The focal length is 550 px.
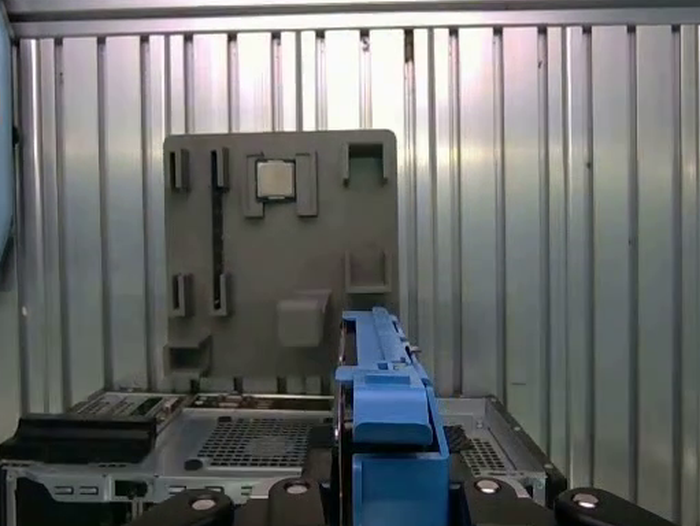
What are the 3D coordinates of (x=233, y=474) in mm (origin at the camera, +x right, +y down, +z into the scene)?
(-70, 128, 331)

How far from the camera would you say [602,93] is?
48.4cm

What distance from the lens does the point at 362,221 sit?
48.2 centimetres

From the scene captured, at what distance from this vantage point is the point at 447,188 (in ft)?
1.607

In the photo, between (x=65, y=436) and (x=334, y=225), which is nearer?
(x=65, y=436)

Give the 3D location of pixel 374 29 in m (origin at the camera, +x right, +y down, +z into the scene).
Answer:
(0.022, -0.211, 0.484)

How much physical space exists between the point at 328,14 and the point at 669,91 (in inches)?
12.46

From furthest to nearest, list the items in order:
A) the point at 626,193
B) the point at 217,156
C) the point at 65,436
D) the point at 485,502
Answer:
the point at 626,193, the point at 217,156, the point at 65,436, the point at 485,502

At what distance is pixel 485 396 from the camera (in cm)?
49.7

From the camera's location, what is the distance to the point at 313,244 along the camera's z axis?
48.3cm

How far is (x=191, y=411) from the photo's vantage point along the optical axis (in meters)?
0.439

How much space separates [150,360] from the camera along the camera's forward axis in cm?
50.0

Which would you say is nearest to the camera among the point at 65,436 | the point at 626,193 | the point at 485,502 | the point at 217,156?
the point at 485,502

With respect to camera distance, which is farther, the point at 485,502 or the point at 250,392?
the point at 250,392

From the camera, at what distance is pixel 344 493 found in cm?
12.9

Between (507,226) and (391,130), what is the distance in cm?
13.6

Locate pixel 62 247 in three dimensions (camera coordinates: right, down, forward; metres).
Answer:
(-0.264, -0.014, 0.495)

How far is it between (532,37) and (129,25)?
365mm

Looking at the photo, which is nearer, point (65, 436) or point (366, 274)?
point (65, 436)

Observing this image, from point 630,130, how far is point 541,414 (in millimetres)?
270

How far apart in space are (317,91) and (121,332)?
0.284m

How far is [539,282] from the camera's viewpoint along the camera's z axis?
493 mm

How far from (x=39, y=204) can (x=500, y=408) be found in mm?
448
